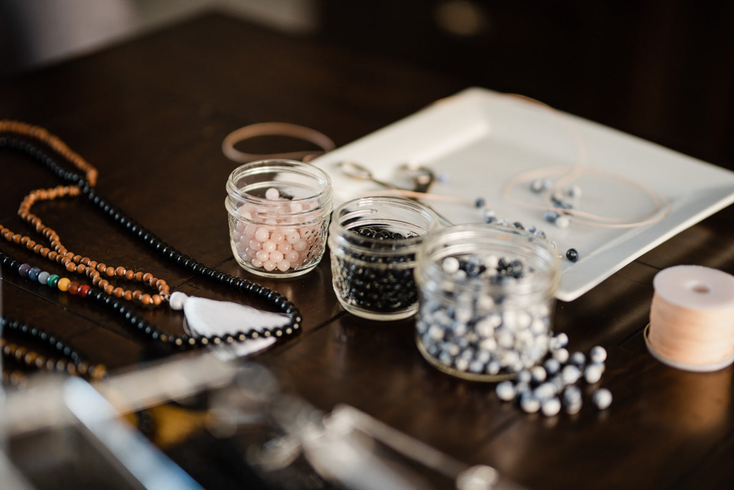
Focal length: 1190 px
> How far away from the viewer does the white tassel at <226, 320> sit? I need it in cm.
Roughly 65.9 cm.
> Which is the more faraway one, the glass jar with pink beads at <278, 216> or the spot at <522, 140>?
The spot at <522, 140>.
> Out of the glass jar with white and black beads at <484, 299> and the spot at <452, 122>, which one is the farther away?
The spot at <452, 122>.
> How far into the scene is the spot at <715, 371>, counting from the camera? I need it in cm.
Roughly 63.6 cm.
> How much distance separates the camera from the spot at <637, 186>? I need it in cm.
Roughly 80.2 cm.
